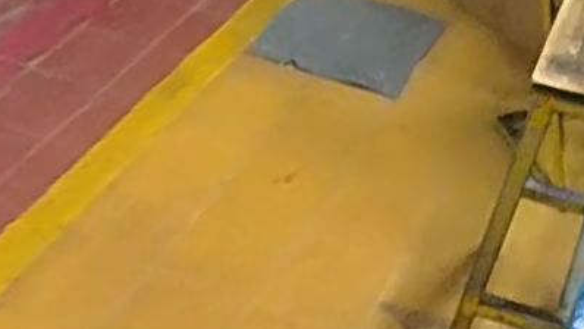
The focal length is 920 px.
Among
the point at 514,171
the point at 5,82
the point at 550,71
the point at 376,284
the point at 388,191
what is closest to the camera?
the point at 550,71

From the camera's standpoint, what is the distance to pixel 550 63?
1.169 meters

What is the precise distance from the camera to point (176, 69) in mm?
2190

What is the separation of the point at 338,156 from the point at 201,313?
1.665 feet

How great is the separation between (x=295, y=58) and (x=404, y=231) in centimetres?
60.9

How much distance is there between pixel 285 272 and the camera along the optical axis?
5.708ft

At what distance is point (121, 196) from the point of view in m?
1.888

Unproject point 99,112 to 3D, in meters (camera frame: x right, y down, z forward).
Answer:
(-0.435, -0.117, 2.093)

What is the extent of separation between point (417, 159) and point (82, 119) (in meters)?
0.734

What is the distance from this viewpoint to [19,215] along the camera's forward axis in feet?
6.095

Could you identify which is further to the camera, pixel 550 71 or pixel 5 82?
pixel 5 82

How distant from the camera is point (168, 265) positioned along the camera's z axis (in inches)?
69.44

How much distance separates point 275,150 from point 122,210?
1.160ft

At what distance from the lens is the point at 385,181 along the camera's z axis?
191.1cm

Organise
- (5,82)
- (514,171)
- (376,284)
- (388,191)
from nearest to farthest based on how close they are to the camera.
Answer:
1. (514,171)
2. (376,284)
3. (388,191)
4. (5,82)

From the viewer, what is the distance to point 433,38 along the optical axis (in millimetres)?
2231

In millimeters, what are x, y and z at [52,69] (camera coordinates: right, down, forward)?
(-570, -225, 2209)

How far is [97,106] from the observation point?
2.096 meters

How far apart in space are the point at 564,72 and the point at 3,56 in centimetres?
144.3

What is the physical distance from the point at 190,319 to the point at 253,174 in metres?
0.389

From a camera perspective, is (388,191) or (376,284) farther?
(388,191)

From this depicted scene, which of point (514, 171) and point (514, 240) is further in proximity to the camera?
point (514, 240)

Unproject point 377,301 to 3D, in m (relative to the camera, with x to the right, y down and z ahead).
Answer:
(0.157, 0.251, 1.679)
